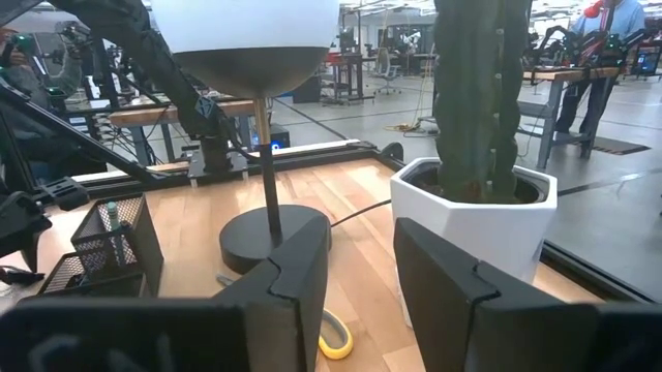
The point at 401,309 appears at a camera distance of 34.5 cm.
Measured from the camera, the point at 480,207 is 24.3 cm away.
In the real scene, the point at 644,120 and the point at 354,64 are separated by 381.7 cm, point to point.
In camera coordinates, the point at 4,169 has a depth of 59.4 cm.
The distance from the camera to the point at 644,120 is 414.5 cm.
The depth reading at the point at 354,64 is 500.6 cm.
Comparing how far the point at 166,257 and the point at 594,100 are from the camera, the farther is the point at 594,100.
